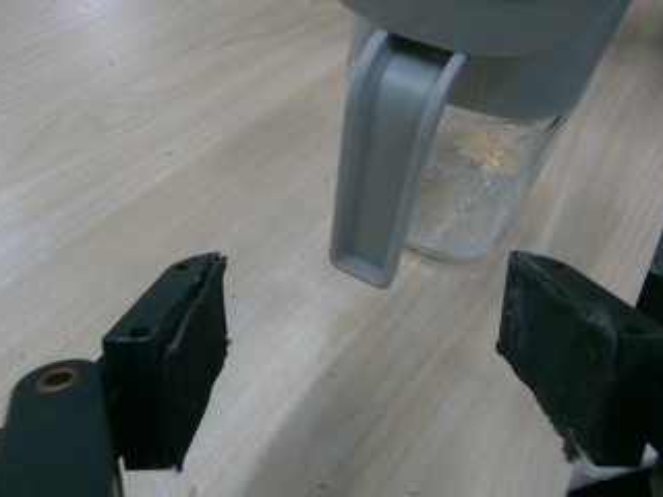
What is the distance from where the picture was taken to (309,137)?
227 mm

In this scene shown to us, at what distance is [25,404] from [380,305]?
12.1 cm

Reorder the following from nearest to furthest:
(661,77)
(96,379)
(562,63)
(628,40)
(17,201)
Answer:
(96,379), (562,63), (17,201), (661,77), (628,40)

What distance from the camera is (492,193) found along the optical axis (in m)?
0.15

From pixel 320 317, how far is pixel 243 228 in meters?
0.05

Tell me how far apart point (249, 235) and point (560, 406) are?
0.13 meters

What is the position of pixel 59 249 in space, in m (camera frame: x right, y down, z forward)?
(-0.107, 0.000, 0.175)

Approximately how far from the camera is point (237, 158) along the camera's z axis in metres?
0.21

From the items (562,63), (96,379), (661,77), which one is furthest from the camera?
(661,77)

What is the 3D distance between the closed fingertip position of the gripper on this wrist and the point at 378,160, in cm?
3.1

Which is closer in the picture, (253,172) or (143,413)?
(143,413)

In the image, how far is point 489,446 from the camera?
13.6 cm

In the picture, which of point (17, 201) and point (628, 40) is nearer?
point (17, 201)

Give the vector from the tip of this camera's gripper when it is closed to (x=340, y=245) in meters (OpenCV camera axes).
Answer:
(-0.006, -0.009, 0.026)

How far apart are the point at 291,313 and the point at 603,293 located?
106 mm

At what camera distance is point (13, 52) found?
26.7 centimetres

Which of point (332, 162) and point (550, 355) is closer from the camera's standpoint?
point (550, 355)

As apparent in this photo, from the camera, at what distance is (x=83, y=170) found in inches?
8.03

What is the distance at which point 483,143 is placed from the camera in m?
0.13

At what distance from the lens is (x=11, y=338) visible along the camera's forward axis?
15.1 cm

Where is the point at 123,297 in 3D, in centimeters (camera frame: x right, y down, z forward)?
(-7.6, 1.8, 16.3)

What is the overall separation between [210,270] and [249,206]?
106 millimetres

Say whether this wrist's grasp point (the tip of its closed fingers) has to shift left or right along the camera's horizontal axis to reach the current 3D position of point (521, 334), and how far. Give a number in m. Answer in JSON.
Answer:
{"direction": "right", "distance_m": 0.029}

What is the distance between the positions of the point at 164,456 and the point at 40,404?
0.02 meters

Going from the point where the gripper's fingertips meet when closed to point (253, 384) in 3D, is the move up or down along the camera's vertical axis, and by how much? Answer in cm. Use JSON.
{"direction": "down", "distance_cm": 3.6}

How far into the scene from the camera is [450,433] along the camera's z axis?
13.7 cm

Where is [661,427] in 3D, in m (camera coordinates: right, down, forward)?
(0.047, 0.026, 0.064)
